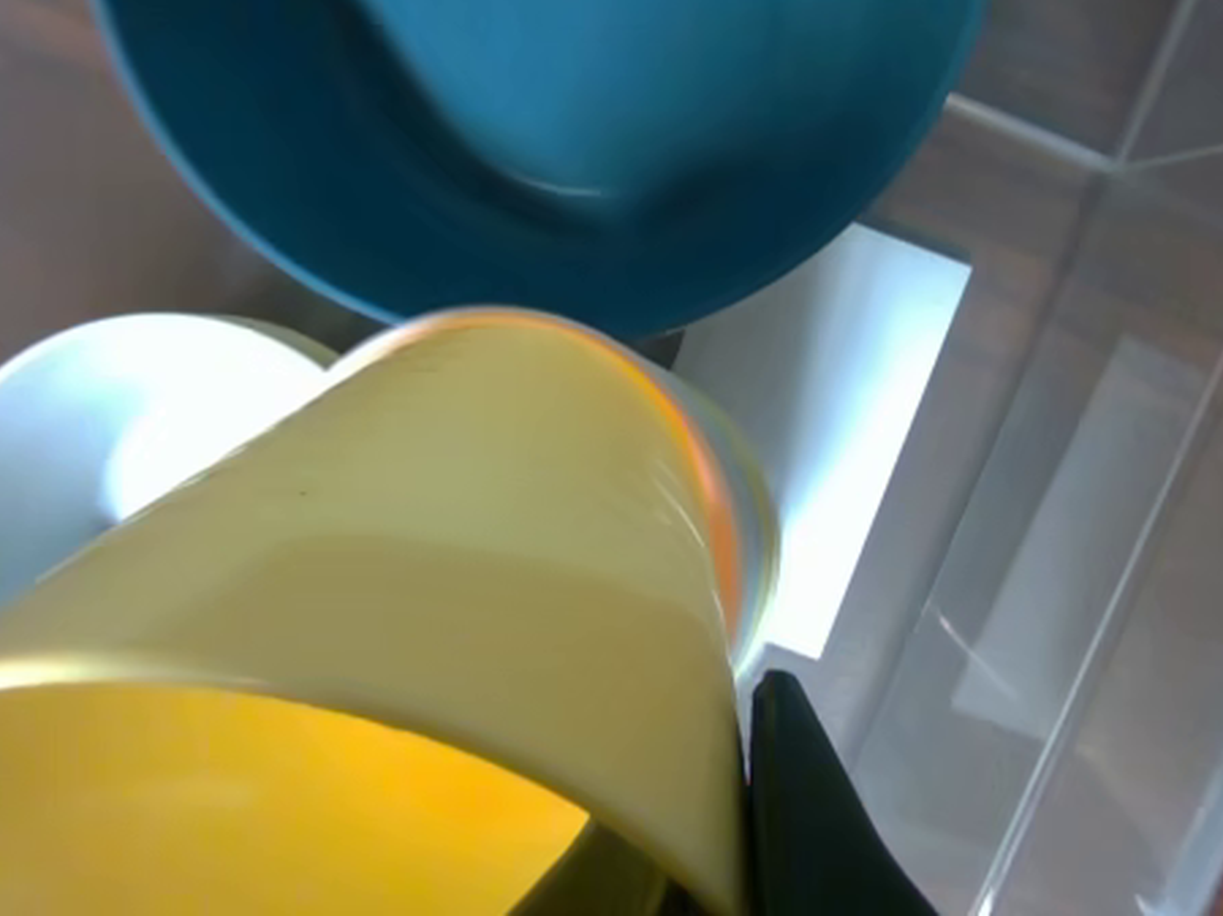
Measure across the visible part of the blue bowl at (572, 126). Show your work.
Physical size ≈ 14.7 cm
Edge pixels: (158, 137), (922, 137)
Size in pixels = 922 − 158 = 764 px
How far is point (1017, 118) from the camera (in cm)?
25.5
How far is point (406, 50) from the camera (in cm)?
22.5
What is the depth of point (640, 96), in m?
0.230
